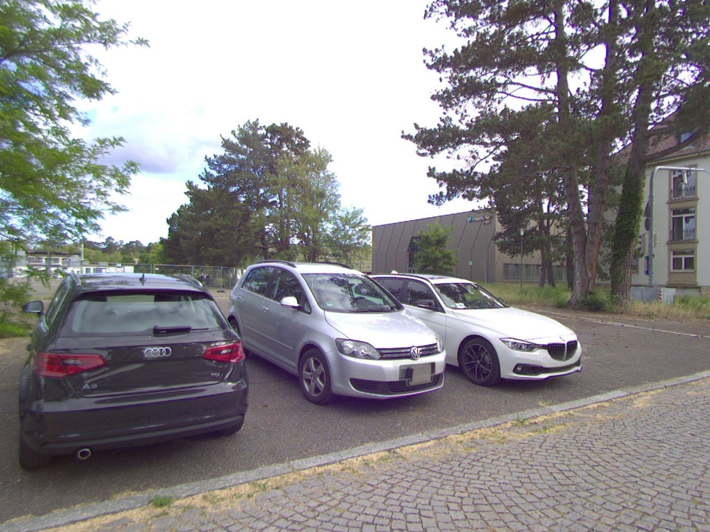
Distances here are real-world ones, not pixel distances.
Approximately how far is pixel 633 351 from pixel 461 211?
54841 millimetres

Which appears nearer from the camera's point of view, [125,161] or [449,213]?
[125,161]

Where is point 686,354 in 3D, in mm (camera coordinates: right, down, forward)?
(6308, 1636, 8800)

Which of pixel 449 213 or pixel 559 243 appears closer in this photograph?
pixel 559 243

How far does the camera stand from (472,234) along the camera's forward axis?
6059 cm

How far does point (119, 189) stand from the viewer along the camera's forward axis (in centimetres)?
834

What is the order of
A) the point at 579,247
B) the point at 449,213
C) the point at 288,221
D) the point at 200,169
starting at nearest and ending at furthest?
the point at 579,247
the point at 288,221
the point at 200,169
the point at 449,213

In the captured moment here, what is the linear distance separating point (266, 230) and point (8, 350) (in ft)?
139

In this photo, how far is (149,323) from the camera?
327cm

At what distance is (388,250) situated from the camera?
76.1m

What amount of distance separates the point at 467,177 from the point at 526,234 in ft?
92.6

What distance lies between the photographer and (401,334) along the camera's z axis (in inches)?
204

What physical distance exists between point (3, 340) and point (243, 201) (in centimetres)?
4034

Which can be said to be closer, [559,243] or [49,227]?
[49,227]

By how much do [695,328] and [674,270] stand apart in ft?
112

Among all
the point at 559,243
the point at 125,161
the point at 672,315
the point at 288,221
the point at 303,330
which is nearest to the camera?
the point at 303,330

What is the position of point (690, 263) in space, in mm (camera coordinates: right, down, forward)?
(28938, -205, 39937)

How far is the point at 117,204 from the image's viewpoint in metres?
13.6

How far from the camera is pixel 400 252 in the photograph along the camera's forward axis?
73747 millimetres

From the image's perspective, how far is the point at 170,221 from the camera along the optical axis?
237ft

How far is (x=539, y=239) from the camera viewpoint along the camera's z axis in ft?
135

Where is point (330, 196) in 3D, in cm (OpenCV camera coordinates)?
(-252, -688, 4564)

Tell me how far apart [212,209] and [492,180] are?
39.2 m
